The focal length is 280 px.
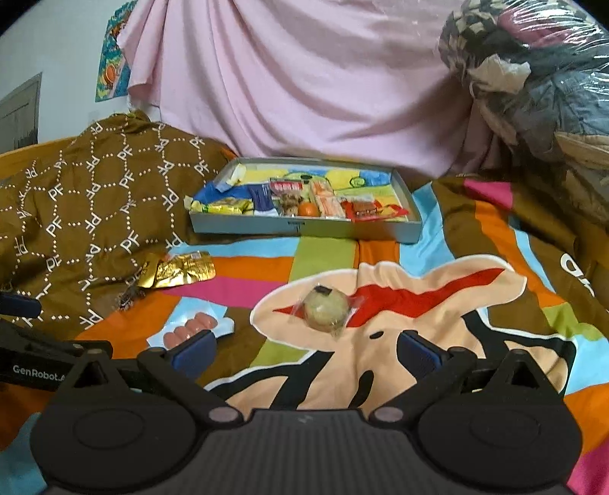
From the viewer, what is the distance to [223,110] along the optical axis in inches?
21.46

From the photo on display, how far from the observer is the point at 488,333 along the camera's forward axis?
8.54 inches

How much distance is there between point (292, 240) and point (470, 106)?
0.557m

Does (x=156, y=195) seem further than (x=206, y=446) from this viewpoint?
Yes

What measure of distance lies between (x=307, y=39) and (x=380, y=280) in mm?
566

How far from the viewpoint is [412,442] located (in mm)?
47

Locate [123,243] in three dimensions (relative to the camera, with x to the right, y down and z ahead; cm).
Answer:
(-26.8, -3.3, 34.8)

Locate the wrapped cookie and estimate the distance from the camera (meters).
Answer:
(326, 309), 0.310 meters

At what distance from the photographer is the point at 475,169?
20.63 inches

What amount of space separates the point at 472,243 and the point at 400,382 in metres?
0.244

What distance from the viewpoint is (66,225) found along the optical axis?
1.078 feet

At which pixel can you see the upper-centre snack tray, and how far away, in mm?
(305, 227), 395 mm

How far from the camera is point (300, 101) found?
559 mm

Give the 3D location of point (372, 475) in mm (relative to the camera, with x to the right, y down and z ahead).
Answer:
(11, 36, 39)

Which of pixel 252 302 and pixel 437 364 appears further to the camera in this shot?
pixel 252 302

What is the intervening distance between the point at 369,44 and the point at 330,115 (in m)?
0.204

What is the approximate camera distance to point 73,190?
358 millimetres

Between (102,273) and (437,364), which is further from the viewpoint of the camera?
(102,273)

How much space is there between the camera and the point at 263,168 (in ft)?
1.937
